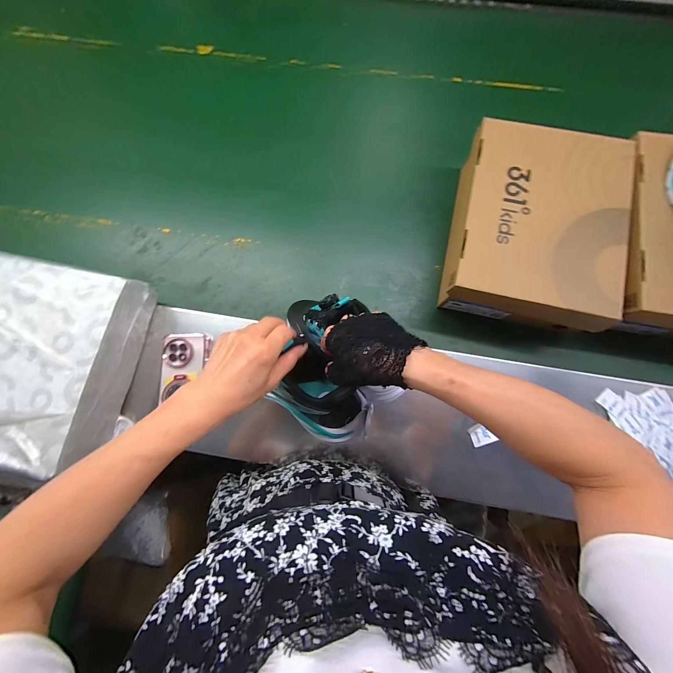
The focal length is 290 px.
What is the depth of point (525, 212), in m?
0.441
